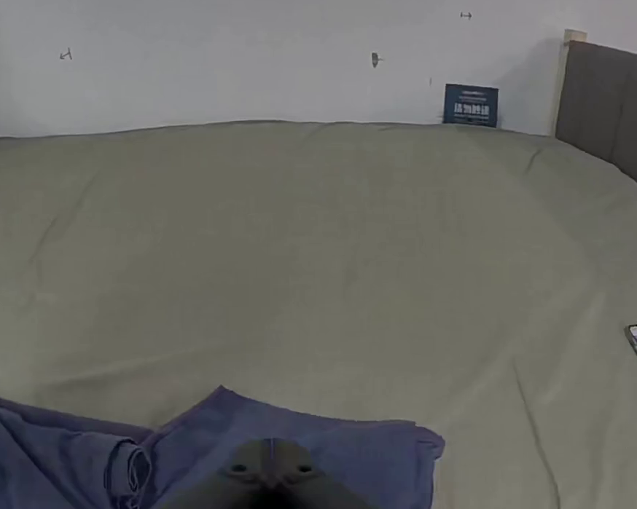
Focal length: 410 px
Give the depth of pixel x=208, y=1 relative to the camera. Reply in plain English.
Maybe 1.024m.
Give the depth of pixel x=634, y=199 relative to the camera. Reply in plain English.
Maybe 0.666m.
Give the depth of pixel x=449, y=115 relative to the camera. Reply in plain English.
Maybe 1.213m.
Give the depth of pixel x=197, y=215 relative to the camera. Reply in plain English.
Maybe 0.620m.
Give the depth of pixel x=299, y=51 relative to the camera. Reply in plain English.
Maybe 1.113m.
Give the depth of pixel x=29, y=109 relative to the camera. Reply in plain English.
Maybe 1.155m.
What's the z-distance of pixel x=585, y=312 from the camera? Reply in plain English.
The depth is 0.442m.
